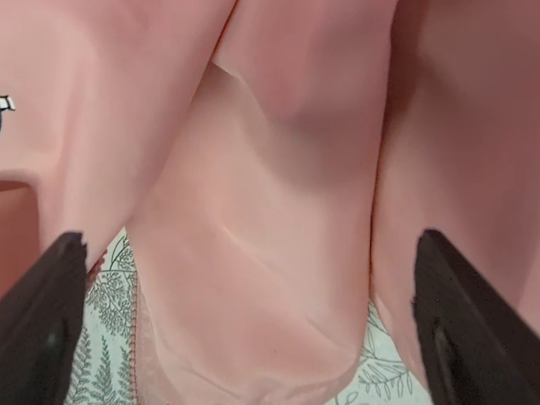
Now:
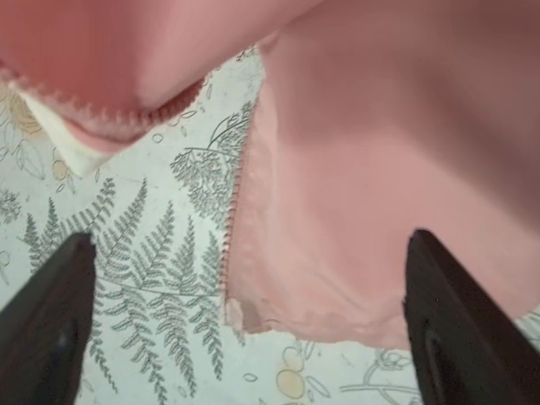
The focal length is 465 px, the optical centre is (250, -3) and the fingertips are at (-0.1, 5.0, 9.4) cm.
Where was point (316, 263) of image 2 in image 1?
[190, 364]
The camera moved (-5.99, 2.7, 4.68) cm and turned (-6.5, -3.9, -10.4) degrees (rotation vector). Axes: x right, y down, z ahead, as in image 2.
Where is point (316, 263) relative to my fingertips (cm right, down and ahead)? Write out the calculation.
Same point in image 1: (190, 364)
Lens distortion: small
With the camera's turn undone = (190, 364) rotated by (6.5, 3.9, 10.4) degrees = (170, 270)
Parallax in x = 170 - 316 = -146 px
Pixels from centre = 170 - 250 = -80 px
Depth = (focal length * move right - pixels from centre * move ahead) / parallax = (465 * (-5.99) - (-80) * 4.68) / (-146) = (-2785.35 - (-374.4)) / (-146) = -2410.95 / (-146) = 16.5 cm
Right of the camera: about 2.4 cm
Down from the camera: about 8.8 cm
From the fingertips = (right, down, depth) - fingertips = (2.4, 8.8, 16.5) - (-0.1, 5.0, 9.4) = (2.5, 3.8, 7.1) cm
Is that point where the fingertips would close? no
